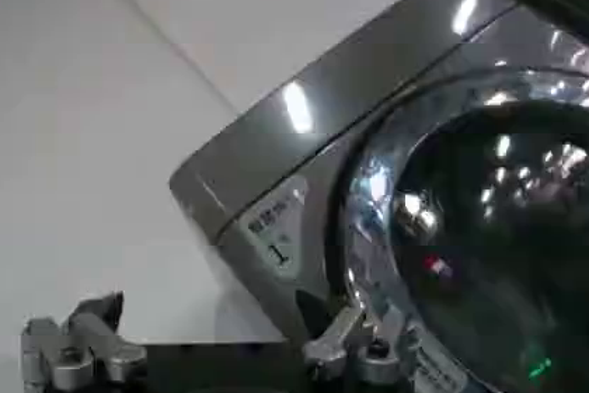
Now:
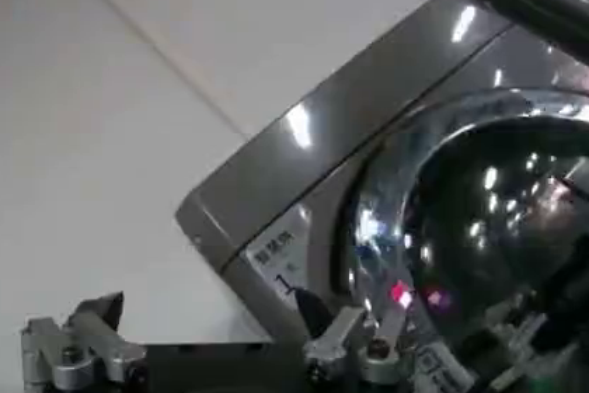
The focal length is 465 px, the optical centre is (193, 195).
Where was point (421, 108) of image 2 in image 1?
[417, 88]
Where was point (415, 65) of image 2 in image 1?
[417, 42]
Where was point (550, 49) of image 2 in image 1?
[554, 31]
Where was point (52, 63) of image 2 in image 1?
[46, 34]
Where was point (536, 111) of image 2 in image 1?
[534, 94]
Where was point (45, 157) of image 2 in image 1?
[36, 129]
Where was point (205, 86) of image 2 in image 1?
[202, 63]
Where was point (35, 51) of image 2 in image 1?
[30, 21]
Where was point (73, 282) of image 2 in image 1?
[61, 256]
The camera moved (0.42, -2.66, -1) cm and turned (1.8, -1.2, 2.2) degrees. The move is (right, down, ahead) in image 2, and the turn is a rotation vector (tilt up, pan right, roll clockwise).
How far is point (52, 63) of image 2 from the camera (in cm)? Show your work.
In image 1: (46, 34)
Lens distortion: small
With the camera's turn undone = (46, 34) rotated by (-1.8, 1.2, -2.2) degrees = (52, 57)
Disparity in y = 57 - 63 = -6 px, too small to triangulate
Estimated depth ~ 196.3 cm
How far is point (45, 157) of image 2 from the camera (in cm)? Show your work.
In image 1: (36, 129)
Lens distortion: small
With the camera's turn undone = (36, 129) rotated by (-1.8, 1.2, -2.2) degrees = (45, 150)
Disparity in y = 150 - 157 = -7 px, too small to triangulate
Estimated depth ~ 176.8 cm
